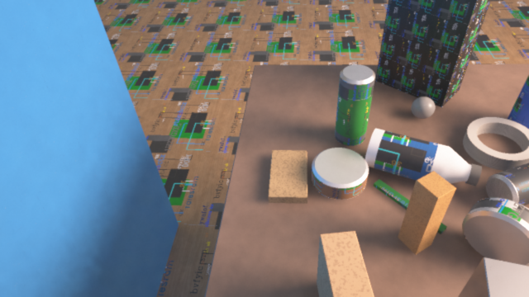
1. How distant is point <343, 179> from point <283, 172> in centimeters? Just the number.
9.5
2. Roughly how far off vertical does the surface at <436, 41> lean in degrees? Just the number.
0
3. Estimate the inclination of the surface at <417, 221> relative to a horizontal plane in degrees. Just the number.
90
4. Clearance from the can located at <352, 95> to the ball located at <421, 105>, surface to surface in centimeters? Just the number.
10.0
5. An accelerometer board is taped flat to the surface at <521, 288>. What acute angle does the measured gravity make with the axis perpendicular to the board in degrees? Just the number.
0
